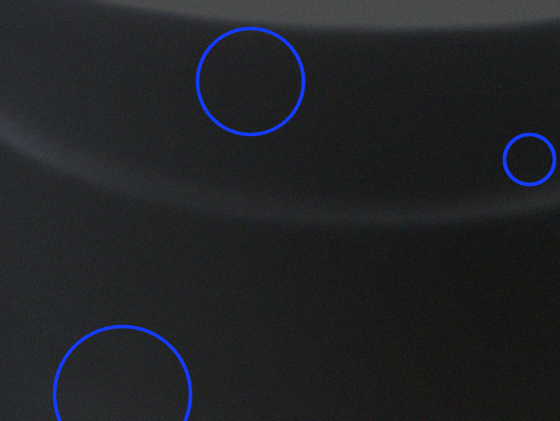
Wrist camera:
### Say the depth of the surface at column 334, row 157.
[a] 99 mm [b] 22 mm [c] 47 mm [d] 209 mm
[c]

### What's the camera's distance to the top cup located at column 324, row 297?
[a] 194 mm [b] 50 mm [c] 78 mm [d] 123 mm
[b]

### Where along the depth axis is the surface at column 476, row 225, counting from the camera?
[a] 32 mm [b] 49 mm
[b]

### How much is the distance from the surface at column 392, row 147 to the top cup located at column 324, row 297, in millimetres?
11 mm

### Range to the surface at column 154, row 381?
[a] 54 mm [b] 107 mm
[a]

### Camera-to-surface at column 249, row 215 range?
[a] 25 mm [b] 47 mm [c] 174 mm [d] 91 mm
[b]

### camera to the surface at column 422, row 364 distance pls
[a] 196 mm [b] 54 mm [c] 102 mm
[b]

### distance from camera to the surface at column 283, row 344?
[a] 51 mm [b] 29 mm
[a]

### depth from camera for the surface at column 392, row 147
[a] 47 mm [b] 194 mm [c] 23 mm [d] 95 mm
[a]

